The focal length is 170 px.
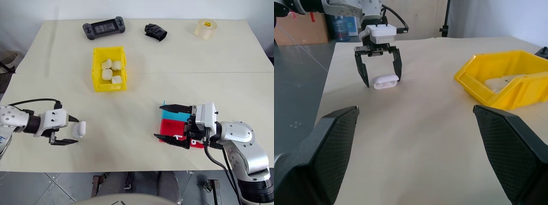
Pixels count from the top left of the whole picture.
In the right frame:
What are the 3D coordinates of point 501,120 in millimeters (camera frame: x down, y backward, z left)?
(8, -75, -42)

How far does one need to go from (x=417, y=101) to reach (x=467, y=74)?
12.0 cm

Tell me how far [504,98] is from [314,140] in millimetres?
305

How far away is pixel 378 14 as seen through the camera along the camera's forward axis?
0.354m

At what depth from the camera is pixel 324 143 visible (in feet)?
0.201

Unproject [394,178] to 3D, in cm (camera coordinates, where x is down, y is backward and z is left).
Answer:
(9.5, -21.0, 1.8)

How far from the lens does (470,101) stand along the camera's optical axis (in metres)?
0.359

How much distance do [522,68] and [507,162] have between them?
42.7 cm

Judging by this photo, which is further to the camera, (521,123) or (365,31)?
(365,31)

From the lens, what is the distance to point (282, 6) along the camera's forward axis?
0.329 m

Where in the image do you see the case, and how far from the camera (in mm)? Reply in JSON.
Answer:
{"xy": [386, 81], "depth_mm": 389}

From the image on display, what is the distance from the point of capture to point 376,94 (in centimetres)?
37.4

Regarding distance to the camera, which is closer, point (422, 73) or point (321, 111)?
point (321, 111)

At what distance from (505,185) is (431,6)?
1.151 metres

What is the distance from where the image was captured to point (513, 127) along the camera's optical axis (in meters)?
0.069

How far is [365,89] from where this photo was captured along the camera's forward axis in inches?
15.32

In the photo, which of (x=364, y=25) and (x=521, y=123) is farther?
(x=364, y=25)

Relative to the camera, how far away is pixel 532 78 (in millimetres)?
279
